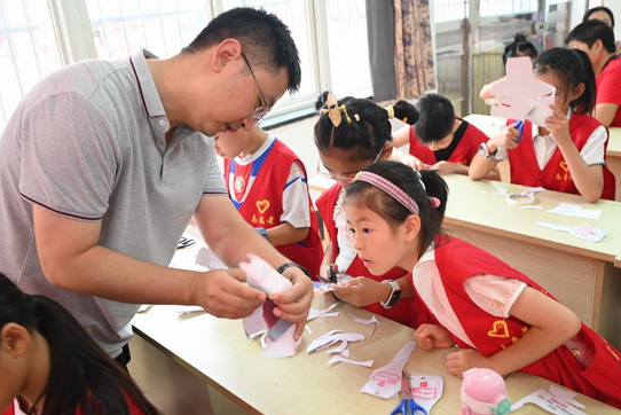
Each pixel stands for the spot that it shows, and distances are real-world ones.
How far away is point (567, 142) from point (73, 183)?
1909 mm

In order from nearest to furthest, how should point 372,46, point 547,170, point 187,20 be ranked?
point 547,170
point 187,20
point 372,46

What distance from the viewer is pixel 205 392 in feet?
5.26

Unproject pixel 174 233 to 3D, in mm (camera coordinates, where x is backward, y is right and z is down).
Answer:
(-1190, -320, 61)

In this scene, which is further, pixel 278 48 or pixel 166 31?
pixel 166 31

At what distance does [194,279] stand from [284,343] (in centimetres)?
38

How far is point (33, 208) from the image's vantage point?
0.89 meters

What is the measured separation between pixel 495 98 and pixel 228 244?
1.34m

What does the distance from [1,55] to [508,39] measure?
216 inches

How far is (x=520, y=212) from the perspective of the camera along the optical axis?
7.01 feet

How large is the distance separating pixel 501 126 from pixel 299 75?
216cm

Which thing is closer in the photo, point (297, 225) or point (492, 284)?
point (492, 284)

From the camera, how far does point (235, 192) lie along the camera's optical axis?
2.08 metres

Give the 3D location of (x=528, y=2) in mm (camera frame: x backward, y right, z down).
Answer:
(-6537, 2861, -2681)

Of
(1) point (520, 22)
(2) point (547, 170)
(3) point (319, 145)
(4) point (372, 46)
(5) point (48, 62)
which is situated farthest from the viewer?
(1) point (520, 22)

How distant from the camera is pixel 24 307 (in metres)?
0.94

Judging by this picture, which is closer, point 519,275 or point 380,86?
point 519,275

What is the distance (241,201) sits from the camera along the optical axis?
80.3 inches

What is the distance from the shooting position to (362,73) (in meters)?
5.01

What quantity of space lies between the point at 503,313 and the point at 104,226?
35.3 inches

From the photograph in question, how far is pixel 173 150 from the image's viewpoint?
1.14m

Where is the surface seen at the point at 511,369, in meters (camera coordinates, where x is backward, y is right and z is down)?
(-1.15, 0.46, 0.37)

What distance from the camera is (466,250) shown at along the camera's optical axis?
124cm
